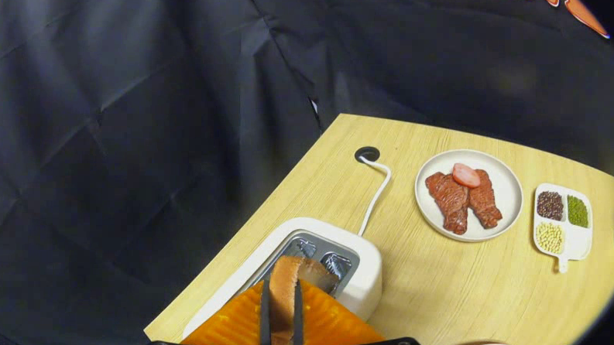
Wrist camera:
> Locate a white toaster with one point. Write "unknown" for anything that's not in the picture.
[371, 275]
